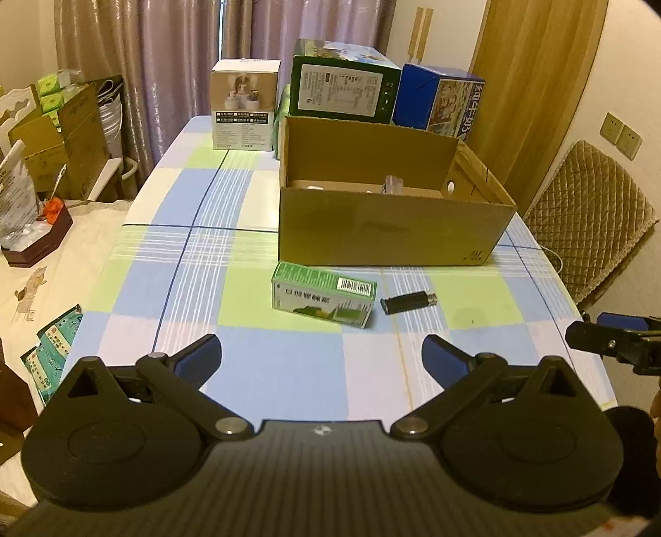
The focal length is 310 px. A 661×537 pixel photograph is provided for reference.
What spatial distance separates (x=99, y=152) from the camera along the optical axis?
1.047m

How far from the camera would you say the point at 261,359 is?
12.66 inches

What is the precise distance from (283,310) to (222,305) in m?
0.076

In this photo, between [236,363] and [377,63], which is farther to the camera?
[377,63]

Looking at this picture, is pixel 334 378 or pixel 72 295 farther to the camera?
pixel 72 295

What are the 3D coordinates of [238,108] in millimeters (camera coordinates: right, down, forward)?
(-168, -308, 549)

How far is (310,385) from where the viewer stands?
309 mm

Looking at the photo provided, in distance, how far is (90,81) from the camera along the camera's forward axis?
1.139 m

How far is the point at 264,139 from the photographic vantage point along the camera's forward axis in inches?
23.95

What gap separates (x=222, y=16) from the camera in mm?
1043

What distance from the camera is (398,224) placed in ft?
1.243

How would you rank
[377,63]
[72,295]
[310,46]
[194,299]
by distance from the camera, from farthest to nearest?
1. [72,295]
2. [310,46]
3. [377,63]
4. [194,299]

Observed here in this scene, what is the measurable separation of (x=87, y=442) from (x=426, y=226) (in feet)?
1.312

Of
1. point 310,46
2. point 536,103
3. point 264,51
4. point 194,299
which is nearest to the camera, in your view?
point 194,299

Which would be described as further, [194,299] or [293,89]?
[293,89]

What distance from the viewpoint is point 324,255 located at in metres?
0.411

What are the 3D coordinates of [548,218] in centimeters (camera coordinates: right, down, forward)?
(80.6, -15.5, 87.3)

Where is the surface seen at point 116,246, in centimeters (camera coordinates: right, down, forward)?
(-31.8, -2.5, 40.2)

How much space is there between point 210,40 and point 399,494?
5.389 ft

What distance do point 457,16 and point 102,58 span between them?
169.8cm

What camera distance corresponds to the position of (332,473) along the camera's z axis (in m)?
0.047

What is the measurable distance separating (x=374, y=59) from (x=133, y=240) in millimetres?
548

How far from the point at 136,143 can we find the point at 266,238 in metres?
1.504
